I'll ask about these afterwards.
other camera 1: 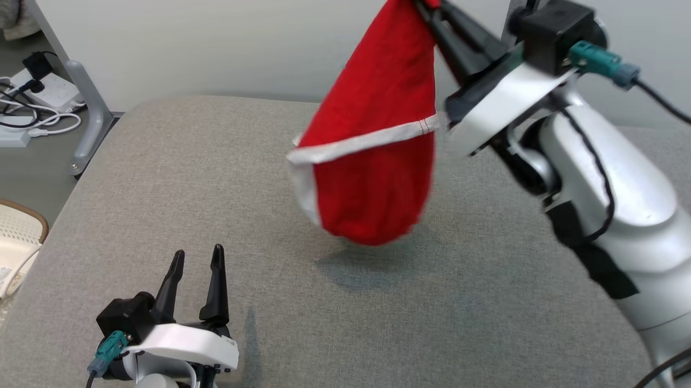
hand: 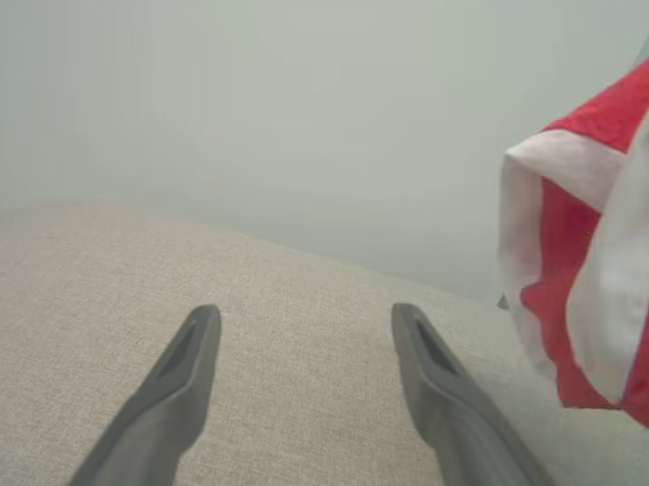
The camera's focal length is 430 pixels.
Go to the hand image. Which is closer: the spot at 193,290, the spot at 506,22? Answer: spot at 193,290
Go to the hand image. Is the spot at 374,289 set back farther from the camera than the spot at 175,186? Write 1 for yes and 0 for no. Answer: 0
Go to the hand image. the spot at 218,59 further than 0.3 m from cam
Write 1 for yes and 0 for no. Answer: 1
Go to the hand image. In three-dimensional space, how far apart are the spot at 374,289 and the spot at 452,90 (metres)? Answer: 0.379
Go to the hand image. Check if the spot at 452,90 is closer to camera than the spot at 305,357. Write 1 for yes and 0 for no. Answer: 0
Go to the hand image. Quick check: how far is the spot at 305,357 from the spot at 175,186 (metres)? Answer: 0.534
